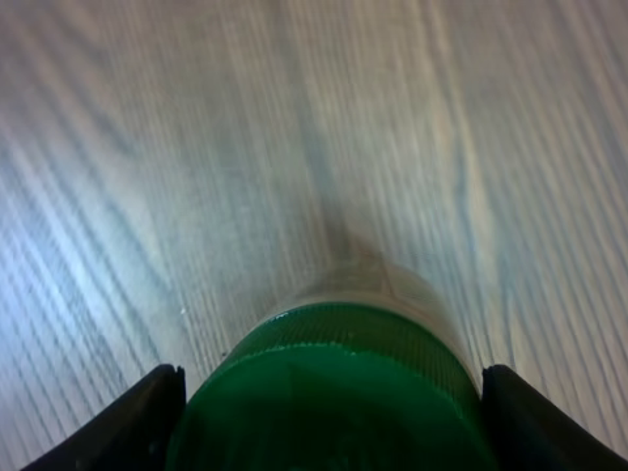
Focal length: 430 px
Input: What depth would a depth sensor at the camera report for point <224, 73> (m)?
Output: 0.212
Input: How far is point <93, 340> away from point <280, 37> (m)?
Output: 0.178
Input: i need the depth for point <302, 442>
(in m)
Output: 0.072
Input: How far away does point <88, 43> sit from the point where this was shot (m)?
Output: 0.215
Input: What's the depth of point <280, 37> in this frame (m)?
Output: 0.210
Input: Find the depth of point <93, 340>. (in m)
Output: 0.221
